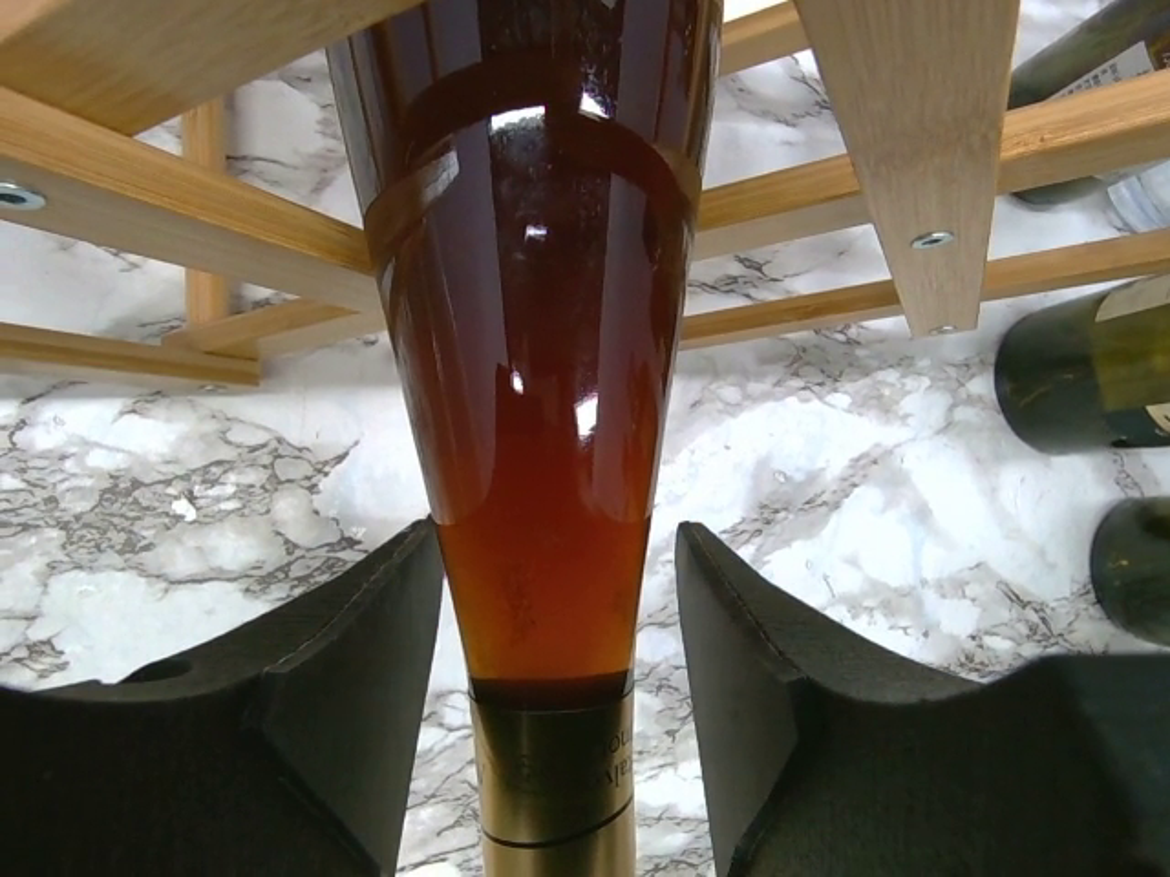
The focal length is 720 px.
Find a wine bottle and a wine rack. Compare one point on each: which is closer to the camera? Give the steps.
Wine bottle: pixel (1130, 543), depth ~ 34.5 cm
Wine rack: pixel (95, 72), depth ~ 8.3 cm
Comparison: 8.3 < 34.5
Closer to the camera: wine rack
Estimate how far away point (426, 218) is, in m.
0.090
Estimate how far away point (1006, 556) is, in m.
0.342
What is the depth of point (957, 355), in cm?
34.4
